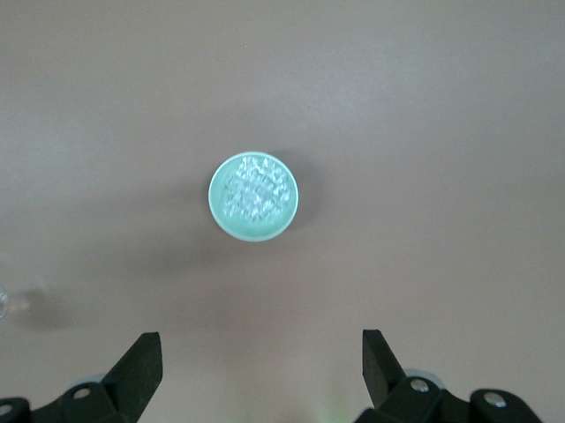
Does the pale green bowl measure less than 0.18 metres from side to side? Reply YES or NO. YES
what is distance of the pale green bowl to the camera
(in metres) Round it. around 0.54 metres
